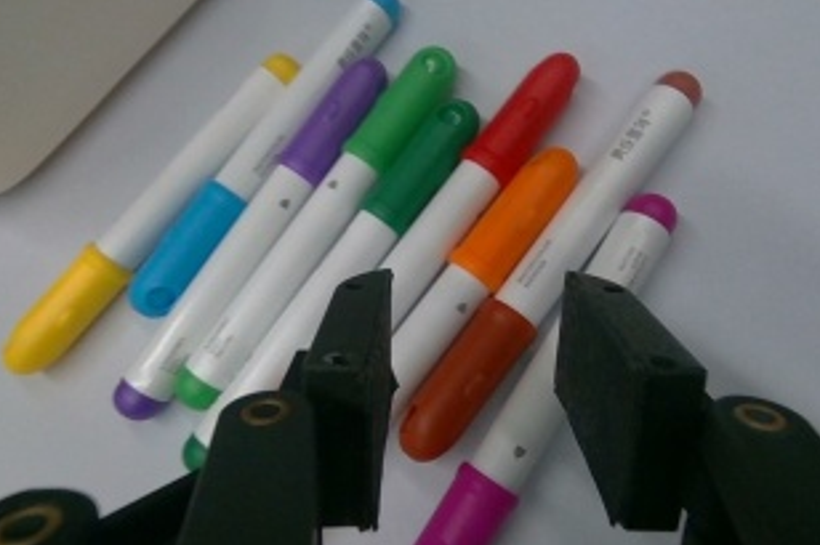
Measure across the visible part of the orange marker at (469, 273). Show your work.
True size ≈ 1.6 cm
Edge pixels: (448, 256), (492, 291)
Apparent size = √((492 - 448)² + (291 - 256)²) = 56 px
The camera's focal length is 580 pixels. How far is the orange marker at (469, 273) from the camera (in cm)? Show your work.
Depth = focal length · true size / apparent size = 580 · 1.6 / 56 = 16.6 cm
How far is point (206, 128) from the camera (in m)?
0.20
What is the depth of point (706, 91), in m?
0.18
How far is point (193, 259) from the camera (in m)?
0.18
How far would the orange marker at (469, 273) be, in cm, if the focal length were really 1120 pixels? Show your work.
Depth = focal length · true size / apparent size = 1120 · 1.6 / 56 = 32.0 cm
